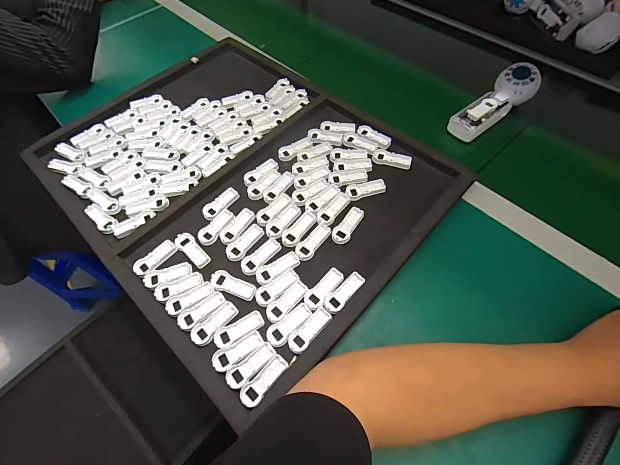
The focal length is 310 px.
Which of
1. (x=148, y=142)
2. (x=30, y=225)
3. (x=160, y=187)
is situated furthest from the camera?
(x=30, y=225)

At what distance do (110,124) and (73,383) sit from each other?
0.577 metres

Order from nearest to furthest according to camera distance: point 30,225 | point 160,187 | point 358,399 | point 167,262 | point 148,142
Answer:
1. point 358,399
2. point 167,262
3. point 160,187
4. point 148,142
5. point 30,225

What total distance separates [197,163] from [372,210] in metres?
0.270

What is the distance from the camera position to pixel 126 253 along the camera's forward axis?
390 millimetres

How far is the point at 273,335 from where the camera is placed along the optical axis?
13.37 inches

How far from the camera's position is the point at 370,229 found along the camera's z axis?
0.402 m

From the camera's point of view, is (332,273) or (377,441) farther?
(332,273)

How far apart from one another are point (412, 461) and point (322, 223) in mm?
269

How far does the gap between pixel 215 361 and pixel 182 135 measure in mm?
356

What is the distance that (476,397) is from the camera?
0.904 ft

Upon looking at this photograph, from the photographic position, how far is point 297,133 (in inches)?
19.18

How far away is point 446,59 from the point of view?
0.699 m

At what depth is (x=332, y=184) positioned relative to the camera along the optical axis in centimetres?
43.7

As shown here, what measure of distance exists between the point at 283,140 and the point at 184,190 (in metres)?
0.166

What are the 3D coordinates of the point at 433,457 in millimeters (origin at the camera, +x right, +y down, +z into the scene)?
(117, 213, 291)

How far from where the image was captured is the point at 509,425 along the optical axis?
29.8 cm

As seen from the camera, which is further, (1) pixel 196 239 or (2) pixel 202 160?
(2) pixel 202 160

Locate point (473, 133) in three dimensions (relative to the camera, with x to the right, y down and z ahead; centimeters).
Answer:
(25.5, -15.5, 48.0)

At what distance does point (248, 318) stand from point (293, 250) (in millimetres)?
98

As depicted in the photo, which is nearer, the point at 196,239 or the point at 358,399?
the point at 358,399

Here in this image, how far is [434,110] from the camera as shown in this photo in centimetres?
77.2

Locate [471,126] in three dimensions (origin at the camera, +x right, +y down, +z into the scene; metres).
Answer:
(0.250, -0.165, 0.477)
